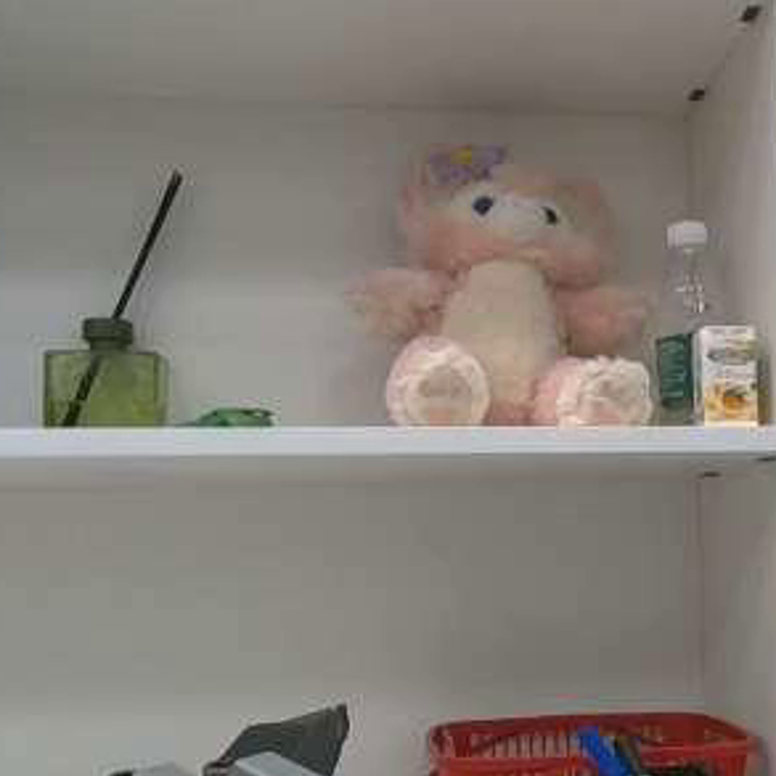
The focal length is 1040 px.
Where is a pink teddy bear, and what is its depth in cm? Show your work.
Position in the image: (507, 311)
Edges: (361, 287), (615, 287)
Size in pixels = 615 - 361 = 254 px
Physical size ≈ 20.6 cm
Distance = focal length · physical size / size in pixels = 1040 · 20.6 / 254 = 84.3 cm
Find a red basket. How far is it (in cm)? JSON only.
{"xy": [493, 766], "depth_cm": 71.6}
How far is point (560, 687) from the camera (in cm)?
90.3
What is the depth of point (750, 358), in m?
0.746
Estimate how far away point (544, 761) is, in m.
0.714
